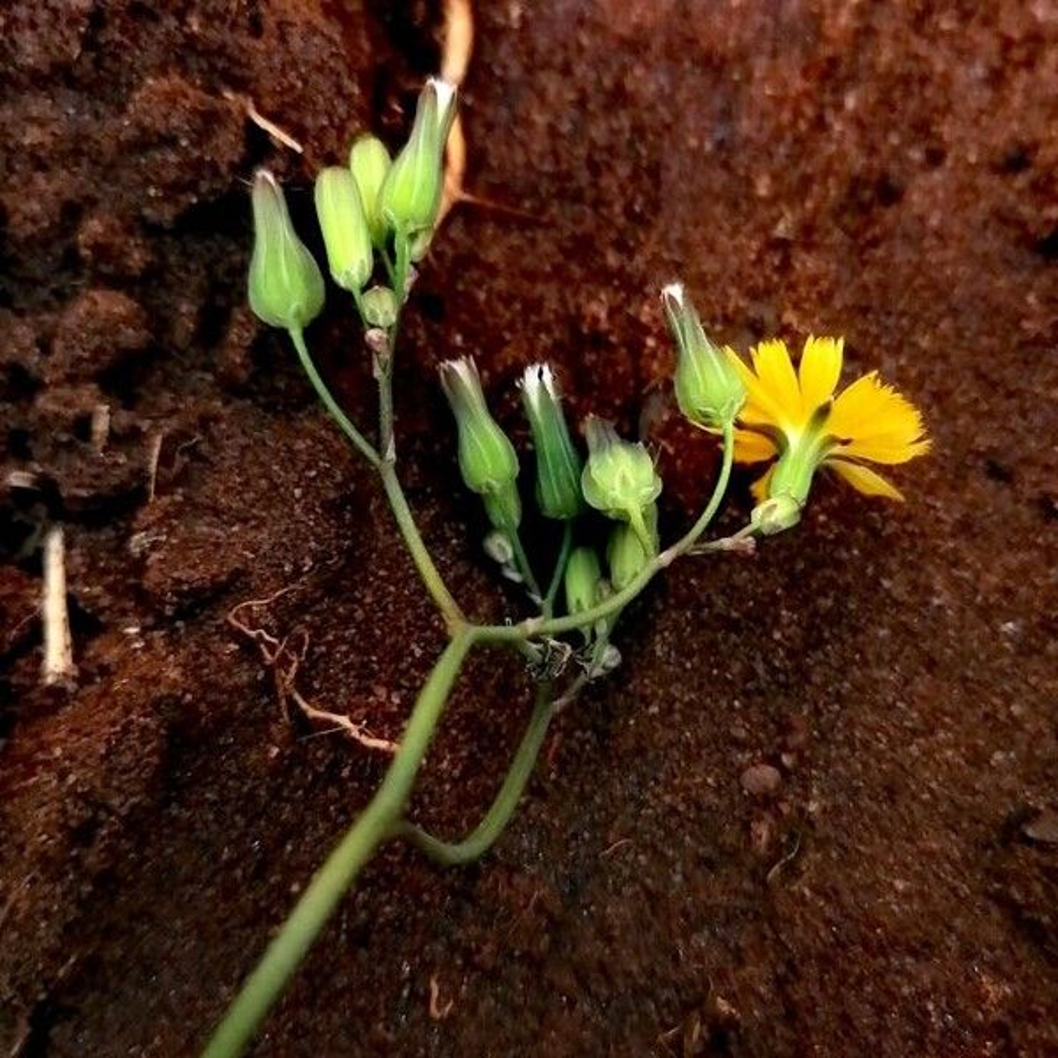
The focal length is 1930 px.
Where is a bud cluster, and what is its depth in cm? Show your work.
Position in the image: (355, 224)
Opposite edges: (263, 320), (455, 99)
Size in pixels = √((455 − 263)² + (320 − 99)²) = 293 px
Actual size ≈ 1.2 cm
Distance = focal length × actual size / size in pixels = 1930 × 1.2 / 293 = 7.9 cm
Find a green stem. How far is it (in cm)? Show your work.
Position in the image: (341, 863)
Opposite edges: (221, 1057), (475, 637)
Size in pixels = √((475 − 221)² + (1057 − 637)²) = 491 px
Actual size ≈ 1.8 cm
Distance = focal length × actual size / size in pixels = 1930 × 1.8 / 491 = 7.1 cm
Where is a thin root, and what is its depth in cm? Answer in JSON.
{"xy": [288, 674], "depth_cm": 8.0}
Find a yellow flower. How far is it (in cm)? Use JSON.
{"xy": [820, 422], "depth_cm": 7.8}
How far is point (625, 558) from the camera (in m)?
0.079
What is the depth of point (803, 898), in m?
0.080
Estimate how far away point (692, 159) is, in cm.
8.0
